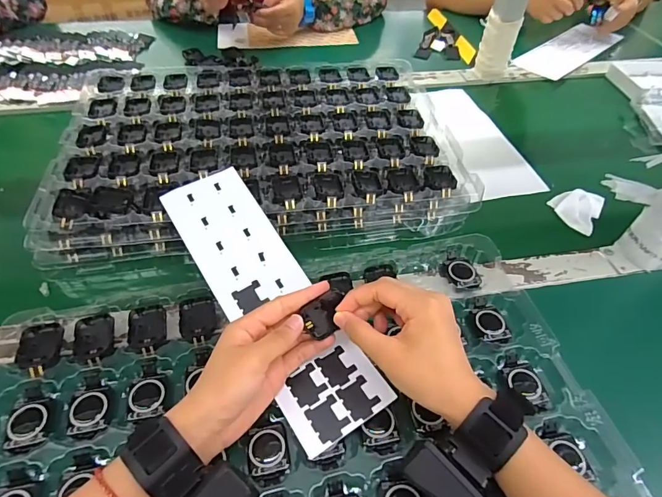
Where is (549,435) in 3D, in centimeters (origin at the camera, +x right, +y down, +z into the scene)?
(18.2, 15.6, 34.8)

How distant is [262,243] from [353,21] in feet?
2.161

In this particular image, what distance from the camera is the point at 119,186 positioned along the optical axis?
468mm

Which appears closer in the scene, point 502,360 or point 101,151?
point 502,360

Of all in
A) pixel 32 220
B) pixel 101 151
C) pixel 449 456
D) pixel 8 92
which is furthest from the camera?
pixel 8 92

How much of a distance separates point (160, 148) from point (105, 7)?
2211mm

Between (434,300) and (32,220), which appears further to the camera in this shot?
(32,220)

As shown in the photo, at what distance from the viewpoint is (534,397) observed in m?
0.368

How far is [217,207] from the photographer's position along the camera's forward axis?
442 millimetres

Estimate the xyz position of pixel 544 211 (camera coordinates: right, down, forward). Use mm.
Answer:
(284, -49, 558)

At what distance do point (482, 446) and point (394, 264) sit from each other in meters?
0.204

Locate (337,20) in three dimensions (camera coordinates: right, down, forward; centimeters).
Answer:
(1.4, -46.7, 85.4)

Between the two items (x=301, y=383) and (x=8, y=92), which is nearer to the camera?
(x=301, y=383)

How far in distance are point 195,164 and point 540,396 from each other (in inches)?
17.19

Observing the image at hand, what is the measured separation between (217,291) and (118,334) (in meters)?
0.100

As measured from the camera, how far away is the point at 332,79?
0.648 m

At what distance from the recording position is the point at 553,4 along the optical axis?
81.3cm

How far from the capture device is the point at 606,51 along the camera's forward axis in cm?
85.7

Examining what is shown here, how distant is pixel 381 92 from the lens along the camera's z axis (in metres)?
0.628

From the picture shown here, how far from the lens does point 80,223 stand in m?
0.433

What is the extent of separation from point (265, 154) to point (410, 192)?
0.185 m

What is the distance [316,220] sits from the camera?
1.592 ft

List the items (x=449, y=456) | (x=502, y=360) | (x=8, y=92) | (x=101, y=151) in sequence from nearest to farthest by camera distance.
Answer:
(x=449, y=456) < (x=502, y=360) < (x=101, y=151) < (x=8, y=92)
